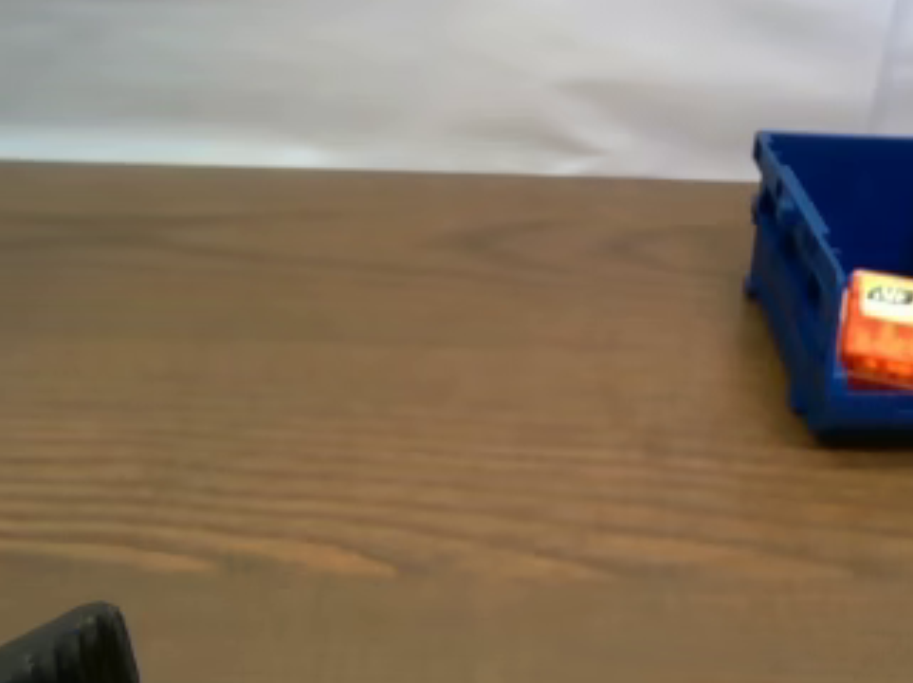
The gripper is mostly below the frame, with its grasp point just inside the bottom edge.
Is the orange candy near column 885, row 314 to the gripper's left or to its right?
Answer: right
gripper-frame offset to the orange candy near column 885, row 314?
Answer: right by 12.0 cm, then down by 9.5 cm, then forward by 29.1 cm
